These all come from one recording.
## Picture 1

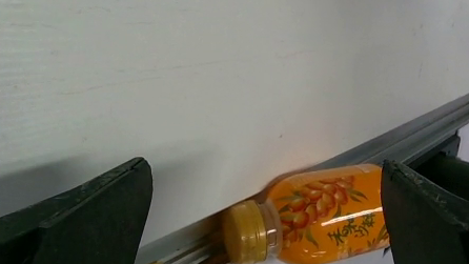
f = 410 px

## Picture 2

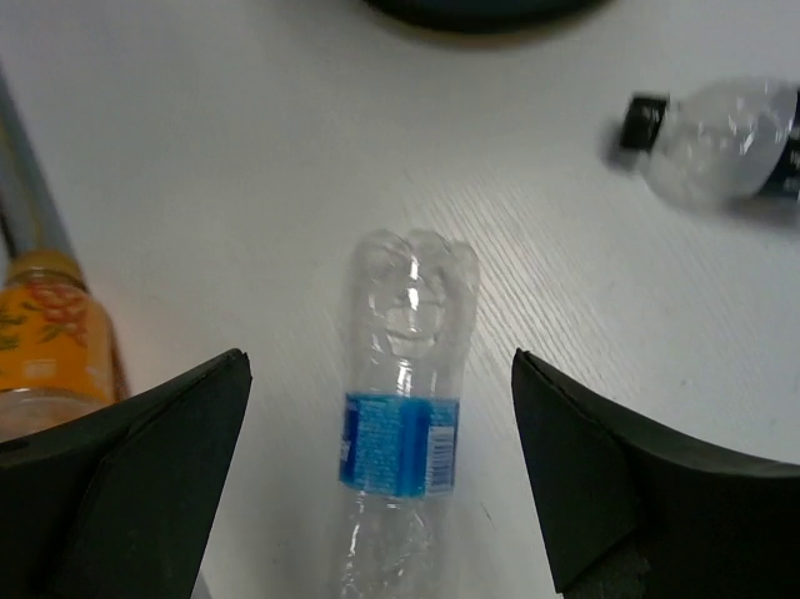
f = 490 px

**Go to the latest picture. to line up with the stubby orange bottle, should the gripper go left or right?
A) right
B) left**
B)

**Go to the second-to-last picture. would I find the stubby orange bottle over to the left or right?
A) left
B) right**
B)

